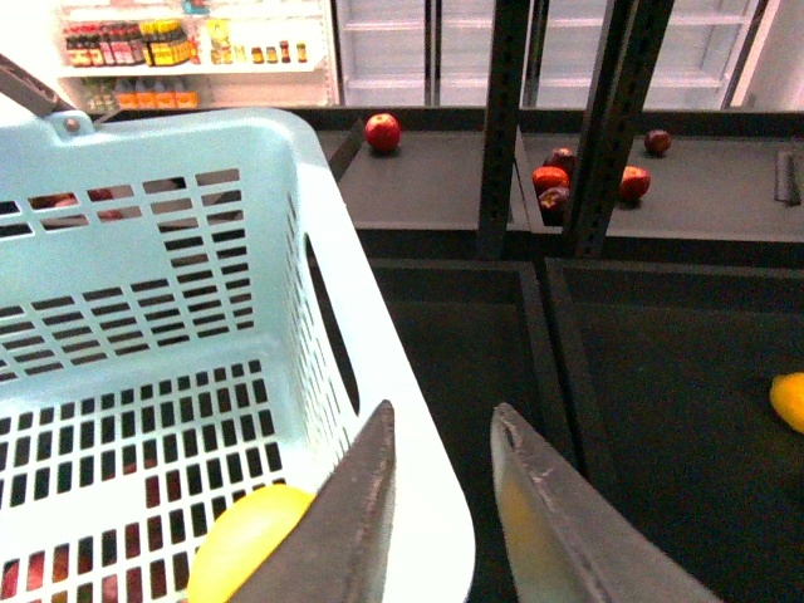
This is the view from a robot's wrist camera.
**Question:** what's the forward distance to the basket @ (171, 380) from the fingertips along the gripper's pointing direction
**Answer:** In the gripper's forward direction, the gap from the tips to the basket @ (171, 380) measures 23.1 centimetres.

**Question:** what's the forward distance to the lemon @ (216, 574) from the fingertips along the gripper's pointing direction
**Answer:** In the gripper's forward direction, the gap from the tips to the lemon @ (216, 574) measures 7.9 centimetres.

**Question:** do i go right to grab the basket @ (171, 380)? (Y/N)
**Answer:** N

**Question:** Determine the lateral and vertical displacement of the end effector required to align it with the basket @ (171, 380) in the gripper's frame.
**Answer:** To line the gripper up with the basket @ (171, 380) in its own frame, it should move 18.9 centimetres to the left and 17.3 centimetres down.

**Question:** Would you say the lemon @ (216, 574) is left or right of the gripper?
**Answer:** The lemon @ (216, 574) lies to the gripper's left.

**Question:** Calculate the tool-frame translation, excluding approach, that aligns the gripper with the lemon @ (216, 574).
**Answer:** To center the lemon @ (216, 574) on the tool axis, the gripper moves 10.6 centimetres to the left and 18.2 centimetres down.

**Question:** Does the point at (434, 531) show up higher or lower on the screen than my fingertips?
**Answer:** In the frame, the point at (434, 531) appears lower than the fingertips.

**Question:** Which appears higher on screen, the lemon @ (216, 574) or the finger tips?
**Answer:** In the picture, the finger tips appear higher than the lemon @ (216, 574).

